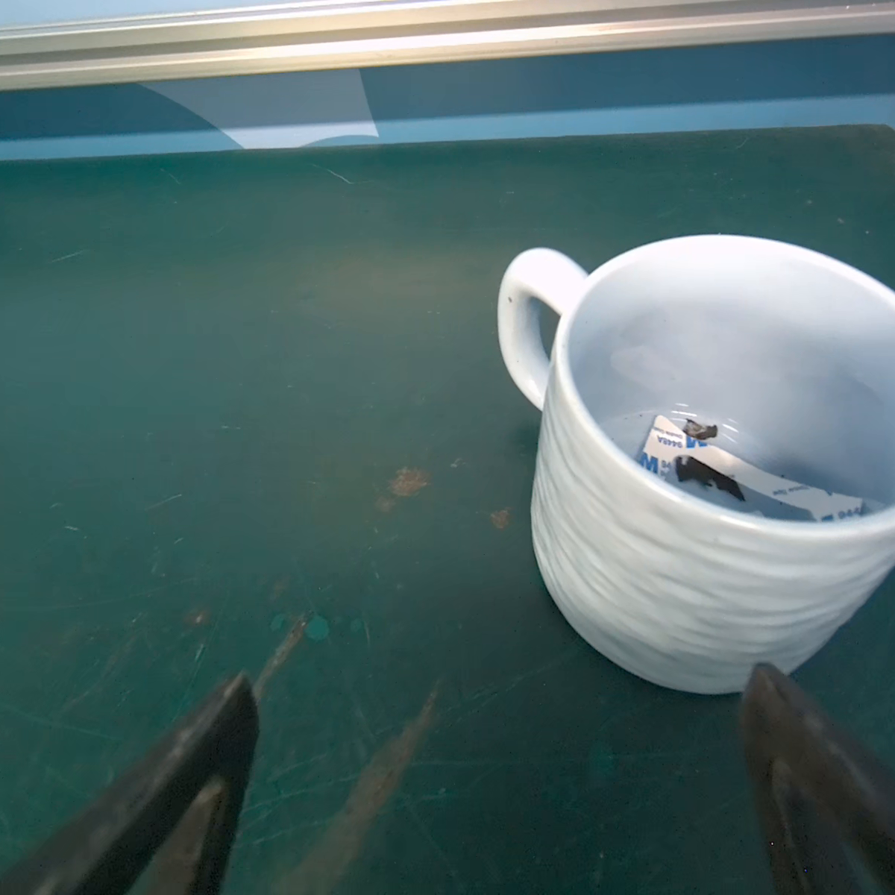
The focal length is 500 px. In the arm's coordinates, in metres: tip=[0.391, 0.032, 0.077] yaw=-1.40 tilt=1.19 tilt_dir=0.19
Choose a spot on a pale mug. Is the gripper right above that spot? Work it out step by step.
Pale mug: pixel (743, 333)
Where the gripper would land: (494, 764)
Gap right in the picture ≈ 0.083 m
Gap up in the picture ≈ 0.096 m
Picture right, in the arm's axes = (cos(yaw), sin(yaw)) = (cos(-1.40), sin(-1.40)) = (0.170, -0.985)
Picture up, in the arm's axes = (-sin(yaw), cos(yaw)) = (0.985, 0.170)
Move = gap right × picture right + gap up × picture up = 0.083 × (0.170, -0.985) + 0.096 × (0.985, 0.170) = (0.109, -0.065) m
Goal = tip + move = (0.391, 0.032) + (0.109, -0.065) = (0.500, -0.033) m
Distance to move = √(0.109² + (-0.065)²) = 0.127 m
Lined up (within 0.02 m)? 0.127 ≥ 0.02, so no
